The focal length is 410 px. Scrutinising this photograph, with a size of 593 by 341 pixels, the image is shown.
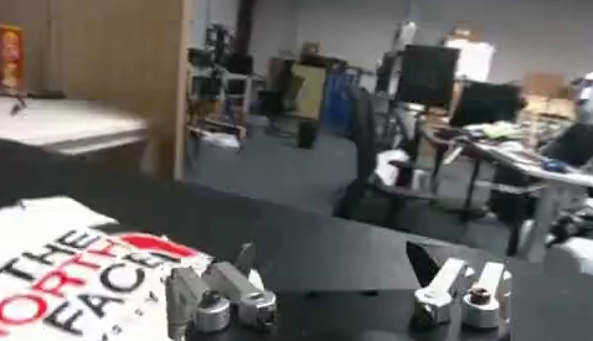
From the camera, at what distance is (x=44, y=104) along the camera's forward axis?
49.37 inches

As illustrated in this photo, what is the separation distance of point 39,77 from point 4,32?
0.283m

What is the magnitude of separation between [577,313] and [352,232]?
0.918 ft

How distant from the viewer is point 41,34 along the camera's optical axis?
5.291 feet

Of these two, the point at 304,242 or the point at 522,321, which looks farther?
the point at 304,242

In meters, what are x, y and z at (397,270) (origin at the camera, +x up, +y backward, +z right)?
(-0.120, -0.487, 0.122)

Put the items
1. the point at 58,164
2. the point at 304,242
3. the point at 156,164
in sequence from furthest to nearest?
the point at 156,164 → the point at 58,164 → the point at 304,242

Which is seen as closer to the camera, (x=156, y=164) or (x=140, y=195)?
(x=140, y=195)

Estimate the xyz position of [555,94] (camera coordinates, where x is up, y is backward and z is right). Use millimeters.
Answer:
(1263, -6504, 4334)

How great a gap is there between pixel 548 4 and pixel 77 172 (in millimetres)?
8349

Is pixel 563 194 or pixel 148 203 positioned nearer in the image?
pixel 148 203

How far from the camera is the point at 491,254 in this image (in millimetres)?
561

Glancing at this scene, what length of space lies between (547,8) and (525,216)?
6.402m

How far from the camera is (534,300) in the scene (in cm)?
45.3

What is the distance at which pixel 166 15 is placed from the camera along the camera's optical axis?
1.526m

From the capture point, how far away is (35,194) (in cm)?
56.6

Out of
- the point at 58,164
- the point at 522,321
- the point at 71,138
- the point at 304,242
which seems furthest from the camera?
the point at 71,138

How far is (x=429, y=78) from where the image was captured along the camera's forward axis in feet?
7.267

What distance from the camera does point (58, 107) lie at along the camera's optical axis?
1242 millimetres

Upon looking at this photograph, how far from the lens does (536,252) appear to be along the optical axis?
60.82 inches

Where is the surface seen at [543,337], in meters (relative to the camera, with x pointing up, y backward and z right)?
(-0.163, -0.387, 0.241)

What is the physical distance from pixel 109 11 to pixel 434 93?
5.357 feet

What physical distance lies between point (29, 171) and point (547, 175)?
1466 mm
